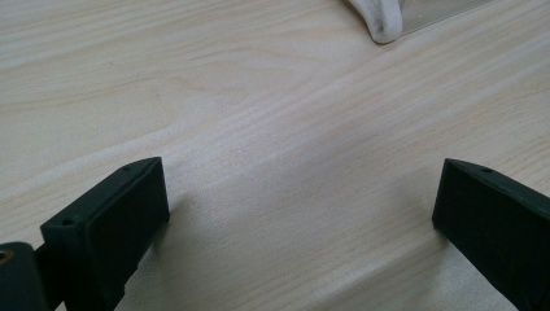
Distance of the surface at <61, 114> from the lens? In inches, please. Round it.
5 in
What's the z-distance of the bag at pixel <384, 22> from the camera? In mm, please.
136 mm
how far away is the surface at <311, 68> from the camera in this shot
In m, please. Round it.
0.13 m
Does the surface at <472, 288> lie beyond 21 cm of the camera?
nope
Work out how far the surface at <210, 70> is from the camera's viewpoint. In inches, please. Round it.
5 in
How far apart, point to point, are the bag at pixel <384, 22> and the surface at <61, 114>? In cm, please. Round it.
15 cm
